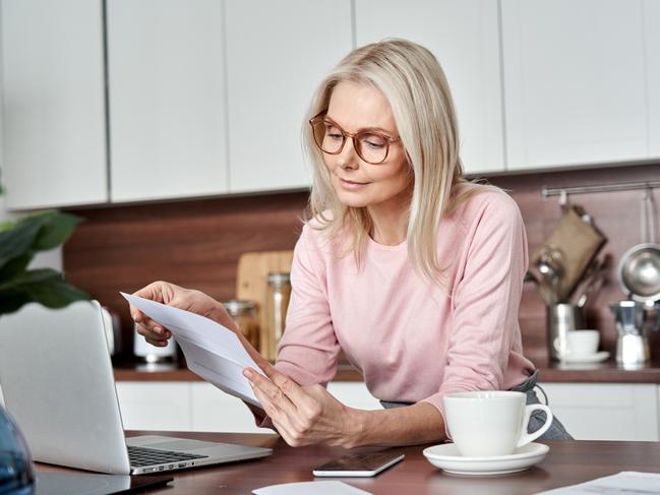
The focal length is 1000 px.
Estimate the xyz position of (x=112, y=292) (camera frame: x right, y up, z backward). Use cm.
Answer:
(-85, -18, -391)

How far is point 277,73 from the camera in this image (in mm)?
3252

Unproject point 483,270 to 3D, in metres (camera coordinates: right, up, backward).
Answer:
(0.25, -0.04, -1.65)

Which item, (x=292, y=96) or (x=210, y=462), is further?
(x=292, y=96)

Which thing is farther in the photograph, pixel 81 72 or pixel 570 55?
pixel 81 72

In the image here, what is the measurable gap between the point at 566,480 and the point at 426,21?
215 cm

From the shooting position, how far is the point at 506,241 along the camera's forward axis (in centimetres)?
167

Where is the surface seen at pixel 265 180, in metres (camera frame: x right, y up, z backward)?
(-0.21, 0.22, -3.27)

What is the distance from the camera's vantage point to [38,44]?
3623 mm

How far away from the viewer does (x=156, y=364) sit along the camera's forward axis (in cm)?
345

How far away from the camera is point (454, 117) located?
175 cm

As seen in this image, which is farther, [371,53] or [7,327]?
[371,53]

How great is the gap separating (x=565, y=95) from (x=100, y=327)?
6.66 feet

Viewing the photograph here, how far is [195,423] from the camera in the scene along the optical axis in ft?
10.4

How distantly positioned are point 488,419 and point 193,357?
543mm

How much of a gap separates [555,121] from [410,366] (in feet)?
4.47

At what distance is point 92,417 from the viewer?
125cm

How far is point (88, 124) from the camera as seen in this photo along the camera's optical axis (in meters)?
3.53

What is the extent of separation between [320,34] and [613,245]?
114 centimetres

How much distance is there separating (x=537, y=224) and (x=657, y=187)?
1.26 feet

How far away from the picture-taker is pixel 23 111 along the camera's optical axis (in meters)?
3.63

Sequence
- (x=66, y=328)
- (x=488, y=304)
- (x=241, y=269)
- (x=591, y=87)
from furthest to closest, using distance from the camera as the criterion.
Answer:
(x=241, y=269) > (x=591, y=87) > (x=488, y=304) > (x=66, y=328)

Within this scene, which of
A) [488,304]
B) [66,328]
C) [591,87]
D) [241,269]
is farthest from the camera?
[241,269]
